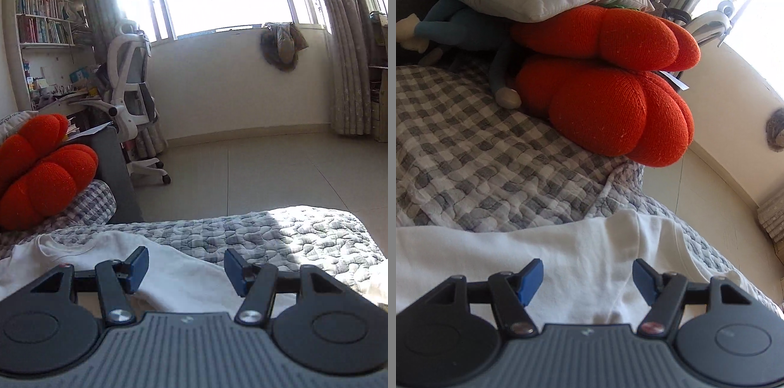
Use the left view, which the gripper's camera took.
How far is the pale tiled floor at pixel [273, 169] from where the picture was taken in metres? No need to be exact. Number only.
1.4
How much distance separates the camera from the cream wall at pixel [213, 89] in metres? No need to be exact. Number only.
1.9
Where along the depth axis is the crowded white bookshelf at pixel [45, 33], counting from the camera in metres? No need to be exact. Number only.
1.0
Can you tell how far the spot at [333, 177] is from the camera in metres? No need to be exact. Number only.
1.2
